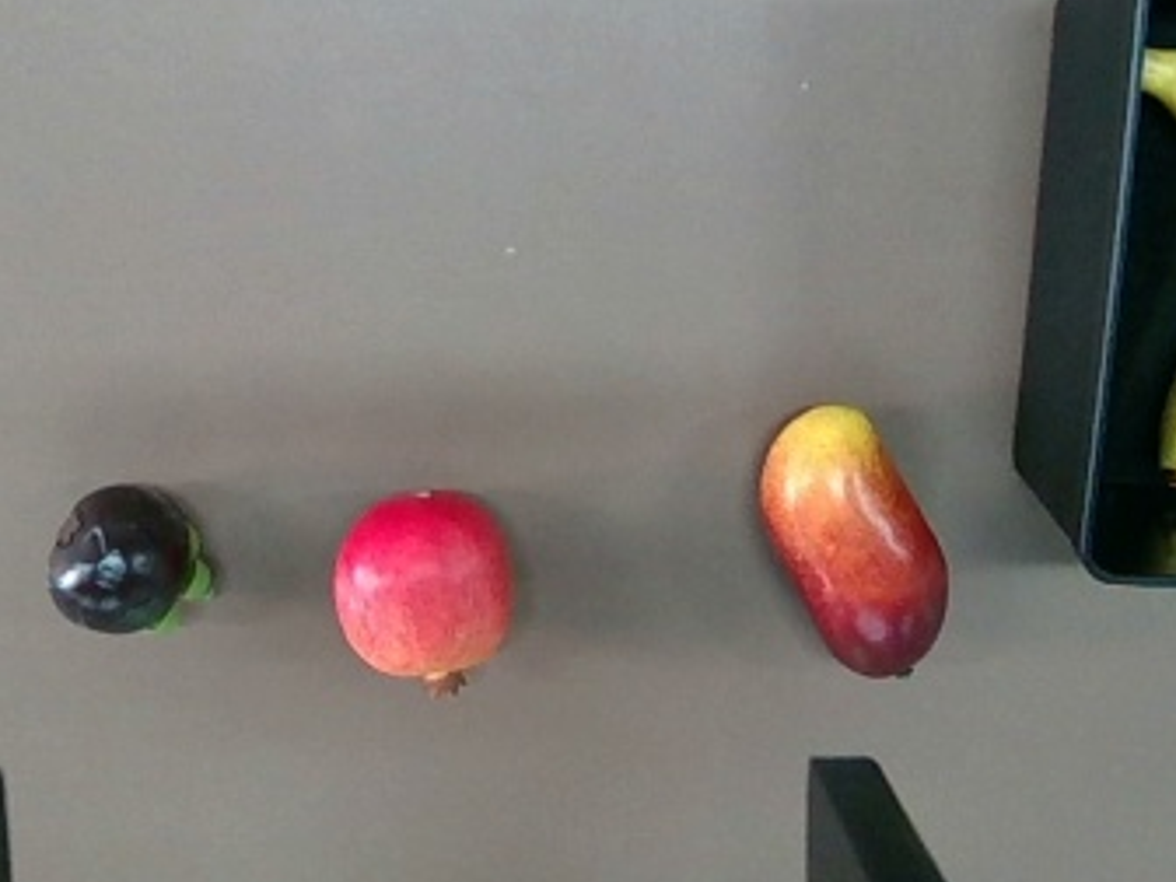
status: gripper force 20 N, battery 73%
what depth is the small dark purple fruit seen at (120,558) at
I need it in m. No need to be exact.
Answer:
0.56m.
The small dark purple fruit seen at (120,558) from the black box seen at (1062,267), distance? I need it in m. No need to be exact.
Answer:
0.40m.
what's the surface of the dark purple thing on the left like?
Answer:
smooth and shiny
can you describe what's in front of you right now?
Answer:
there's a row of three items on a plain grey-brown surface: a small dark purple one with green leafy bits that looks like an eggplant, a pinkish-red pomegranate, and a red and yellow mango. a black box sits at the right edge with something yellow partly visible inside. the dark gripper fingers show at the bottom of the view.
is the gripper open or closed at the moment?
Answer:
it's open, with its fingers spread wide apart.
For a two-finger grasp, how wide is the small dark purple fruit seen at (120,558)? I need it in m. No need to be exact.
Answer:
0.06m.
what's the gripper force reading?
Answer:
the gripper force is 20 N.
